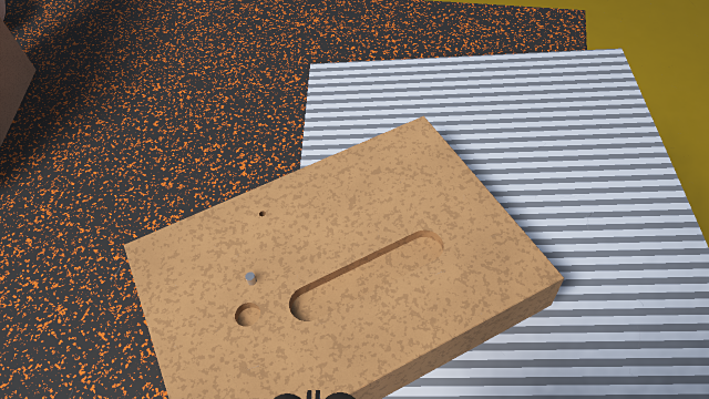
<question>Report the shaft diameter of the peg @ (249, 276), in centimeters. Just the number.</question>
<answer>0.5</answer>
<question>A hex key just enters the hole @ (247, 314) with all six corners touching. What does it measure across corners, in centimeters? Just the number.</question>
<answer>1.4</answer>
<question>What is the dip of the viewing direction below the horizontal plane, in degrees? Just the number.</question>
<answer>53</answer>
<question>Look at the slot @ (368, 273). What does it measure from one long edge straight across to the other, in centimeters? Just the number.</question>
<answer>2.2</answer>
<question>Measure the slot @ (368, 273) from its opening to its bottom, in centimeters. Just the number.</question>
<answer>0.8</answer>
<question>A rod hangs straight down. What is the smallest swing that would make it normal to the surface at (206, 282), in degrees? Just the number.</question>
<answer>0</answer>
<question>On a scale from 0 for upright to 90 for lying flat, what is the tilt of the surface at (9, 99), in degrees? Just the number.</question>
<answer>0</answer>
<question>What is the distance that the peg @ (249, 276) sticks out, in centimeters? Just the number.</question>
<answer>0.6</answer>
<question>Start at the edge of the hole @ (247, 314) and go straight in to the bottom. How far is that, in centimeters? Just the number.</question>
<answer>0.6</answer>
